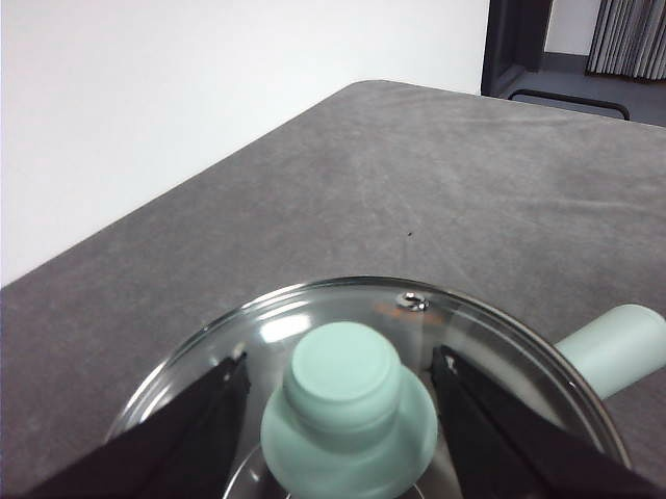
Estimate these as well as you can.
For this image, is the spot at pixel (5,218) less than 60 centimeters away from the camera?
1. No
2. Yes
2. Yes
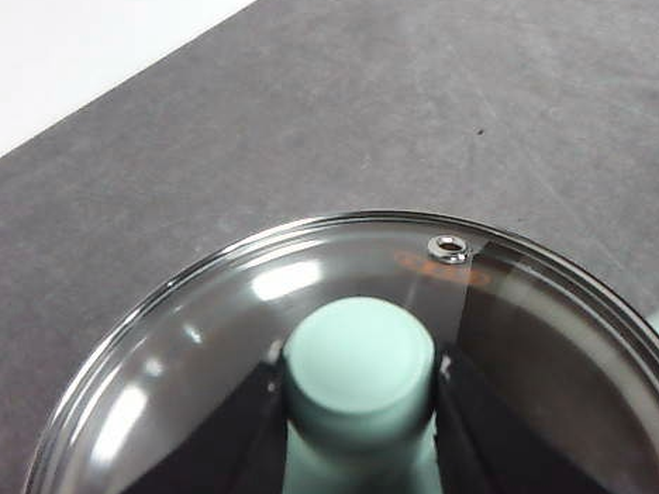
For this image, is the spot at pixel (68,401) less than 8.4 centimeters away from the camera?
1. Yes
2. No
2. No
